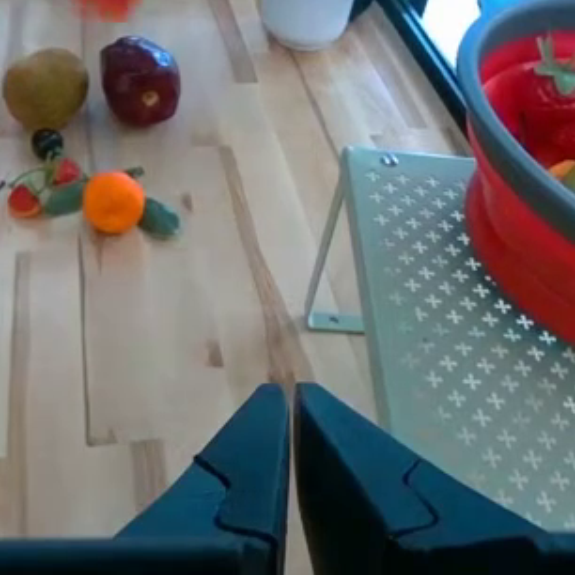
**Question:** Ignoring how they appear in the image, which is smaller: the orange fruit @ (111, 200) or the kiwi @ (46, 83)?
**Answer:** The orange fruit.

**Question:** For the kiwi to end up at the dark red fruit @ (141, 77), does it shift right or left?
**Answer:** Right.

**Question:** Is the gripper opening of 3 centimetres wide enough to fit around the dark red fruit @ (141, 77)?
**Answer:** Nope.

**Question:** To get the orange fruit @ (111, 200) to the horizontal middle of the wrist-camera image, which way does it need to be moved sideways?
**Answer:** Right.

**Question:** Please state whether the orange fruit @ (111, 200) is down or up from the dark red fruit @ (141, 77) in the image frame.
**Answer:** Down.

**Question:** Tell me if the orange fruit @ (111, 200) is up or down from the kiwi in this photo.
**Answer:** Down.

